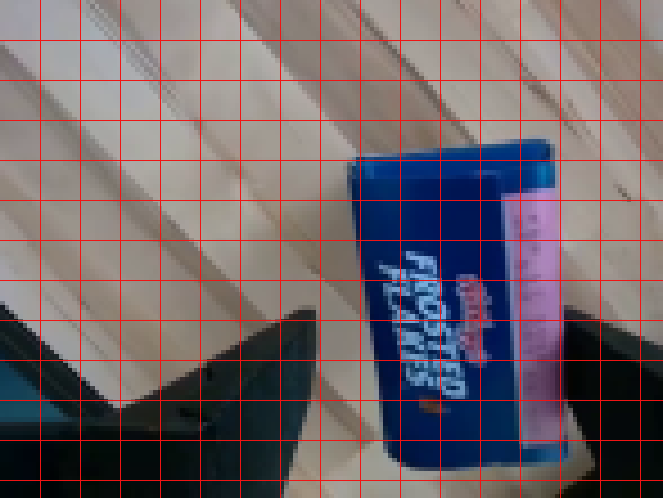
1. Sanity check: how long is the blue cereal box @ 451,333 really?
6.7 centimetres.
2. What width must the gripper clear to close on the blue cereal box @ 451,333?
3.9 centimetres.
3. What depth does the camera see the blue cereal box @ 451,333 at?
9.1 centimetres.
